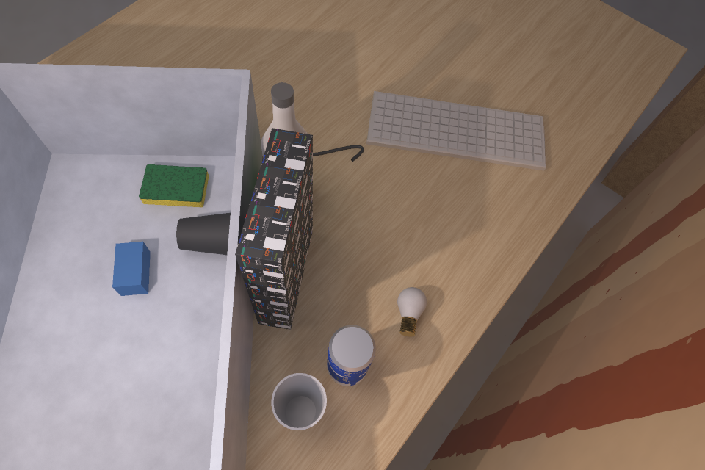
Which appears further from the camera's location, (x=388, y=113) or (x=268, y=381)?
(x=388, y=113)

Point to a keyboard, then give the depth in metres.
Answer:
(457, 131), 1.026 metres

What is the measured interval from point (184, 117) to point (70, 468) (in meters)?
0.56

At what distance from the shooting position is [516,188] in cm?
99.6

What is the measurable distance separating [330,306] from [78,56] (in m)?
0.75

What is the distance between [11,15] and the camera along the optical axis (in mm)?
2128

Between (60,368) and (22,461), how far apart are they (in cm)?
13.3

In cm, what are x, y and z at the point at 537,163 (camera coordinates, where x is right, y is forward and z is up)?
(36.6, 100.9, 14.1)

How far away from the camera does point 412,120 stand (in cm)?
103.4

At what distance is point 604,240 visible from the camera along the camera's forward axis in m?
1.44

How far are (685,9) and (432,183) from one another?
2.27 m

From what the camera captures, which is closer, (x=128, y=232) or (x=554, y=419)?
(x=554, y=419)

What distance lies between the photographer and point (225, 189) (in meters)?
0.95

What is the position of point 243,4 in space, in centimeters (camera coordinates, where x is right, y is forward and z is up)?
(-24.8, 116.4, 52.4)

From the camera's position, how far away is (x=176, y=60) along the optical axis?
1078 millimetres

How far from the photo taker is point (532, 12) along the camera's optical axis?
122.2cm

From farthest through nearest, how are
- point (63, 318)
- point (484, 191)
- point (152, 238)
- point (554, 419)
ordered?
point (484, 191)
point (152, 238)
point (63, 318)
point (554, 419)

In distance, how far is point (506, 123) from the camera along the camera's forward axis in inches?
41.09
